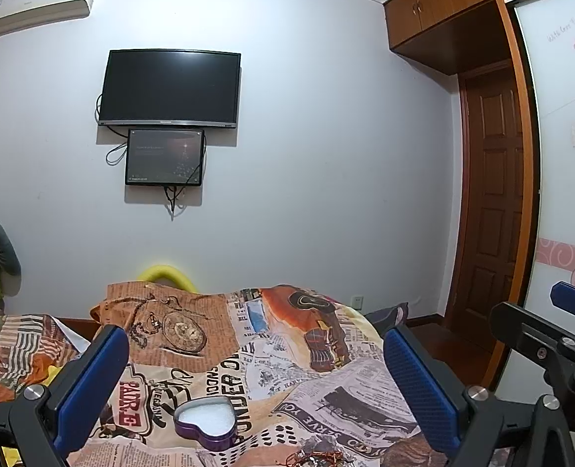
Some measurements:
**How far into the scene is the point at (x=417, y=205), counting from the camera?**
Approximately 202.2 cm.

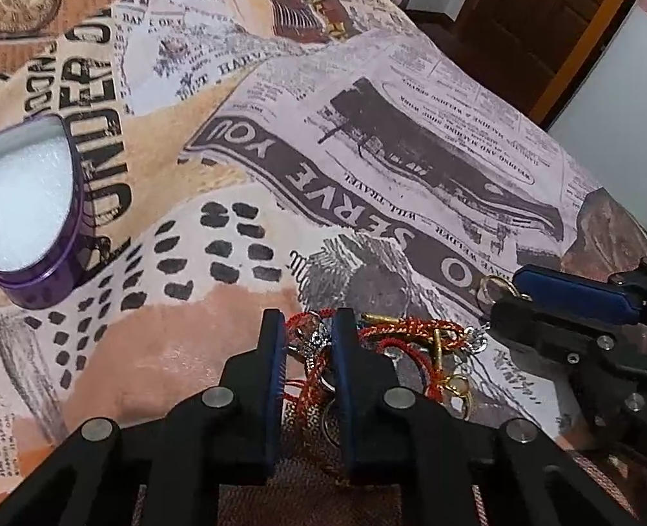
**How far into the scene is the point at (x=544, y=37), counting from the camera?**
Approximately 139.3 cm.

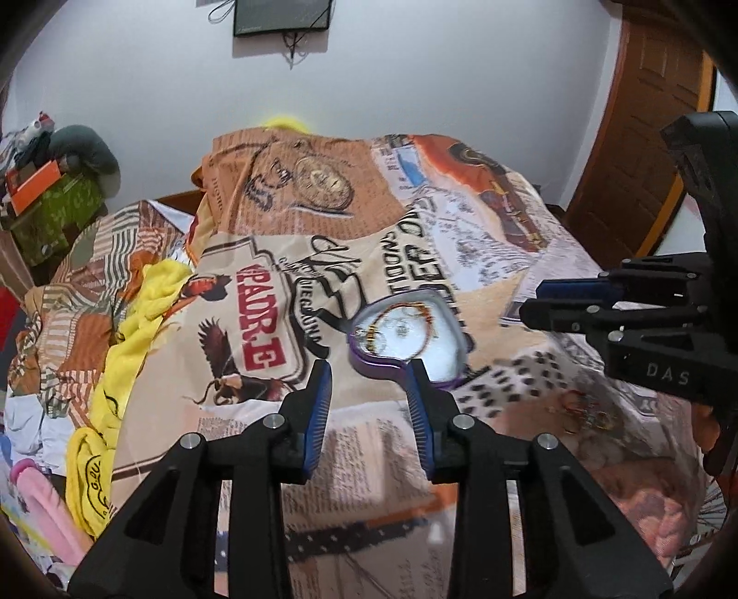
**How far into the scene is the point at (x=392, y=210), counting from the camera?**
Approximately 51.5 cm.

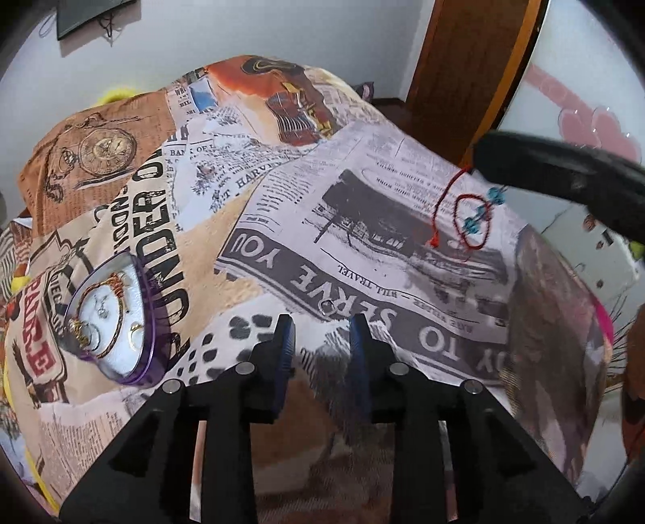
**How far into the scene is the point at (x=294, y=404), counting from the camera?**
Approximately 10.4 cm.

